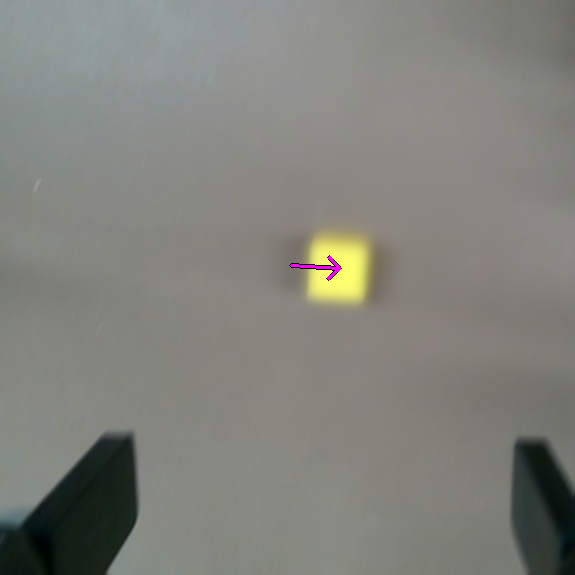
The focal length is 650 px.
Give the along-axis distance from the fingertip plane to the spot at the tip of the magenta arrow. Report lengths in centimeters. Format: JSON {"answer_cm": 39.6}
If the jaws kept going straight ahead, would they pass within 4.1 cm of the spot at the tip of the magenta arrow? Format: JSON {"answer": true}
